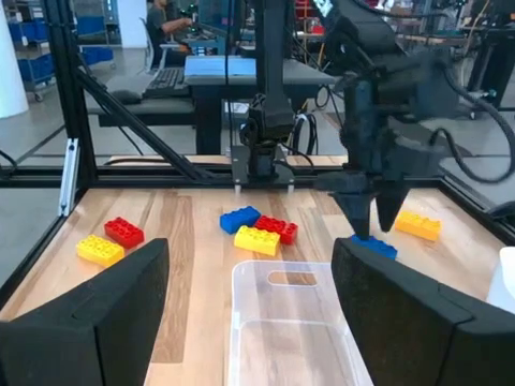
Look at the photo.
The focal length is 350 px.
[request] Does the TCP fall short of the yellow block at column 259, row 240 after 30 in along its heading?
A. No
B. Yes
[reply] A. No
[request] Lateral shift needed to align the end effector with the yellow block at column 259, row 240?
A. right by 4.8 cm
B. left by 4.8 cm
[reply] A. right by 4.8 cm
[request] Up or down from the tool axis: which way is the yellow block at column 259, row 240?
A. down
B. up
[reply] A. down
